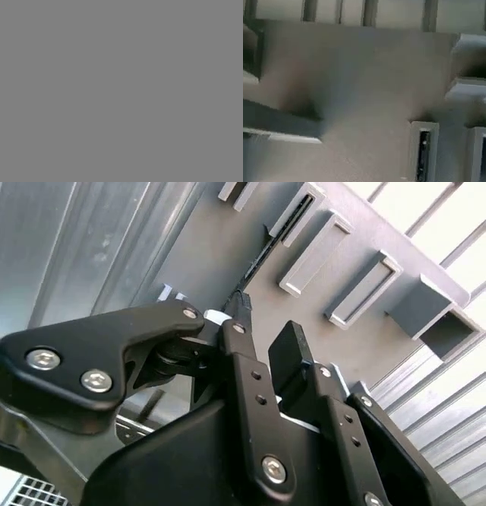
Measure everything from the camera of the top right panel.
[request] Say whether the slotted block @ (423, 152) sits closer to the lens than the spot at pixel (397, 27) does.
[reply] yes
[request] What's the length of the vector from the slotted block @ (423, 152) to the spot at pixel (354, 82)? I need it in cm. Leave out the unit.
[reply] 6.4
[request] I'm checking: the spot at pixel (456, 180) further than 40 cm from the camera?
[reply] no
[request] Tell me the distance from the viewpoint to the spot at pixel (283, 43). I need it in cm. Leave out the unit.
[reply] 24.3
